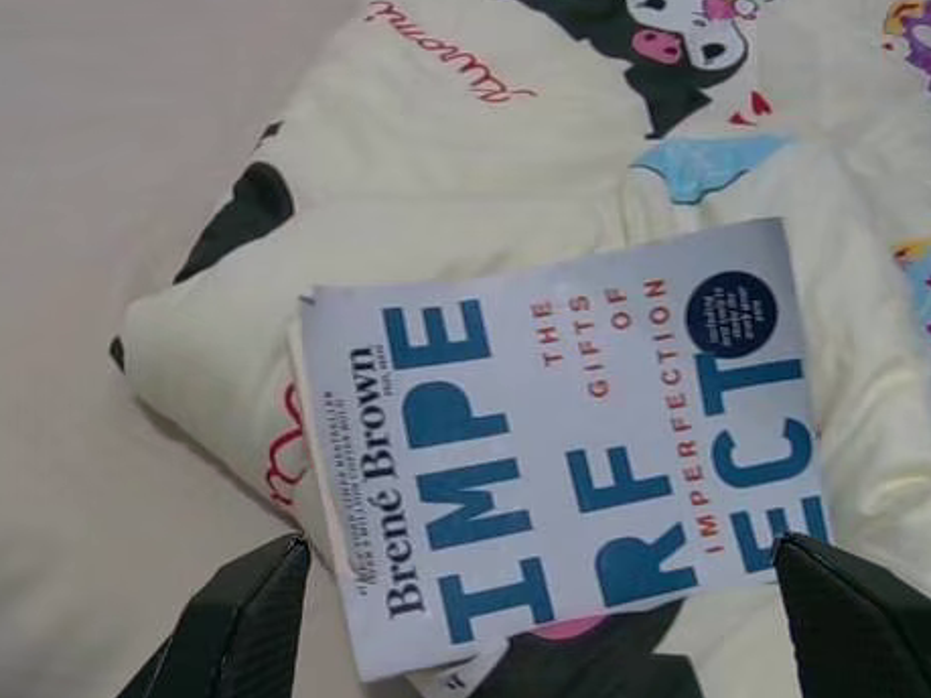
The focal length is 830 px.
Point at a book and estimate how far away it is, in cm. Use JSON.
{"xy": [570, 441], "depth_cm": 32.1}
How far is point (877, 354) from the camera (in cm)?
33.8
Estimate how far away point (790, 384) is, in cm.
32.4
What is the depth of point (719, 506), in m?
0.326
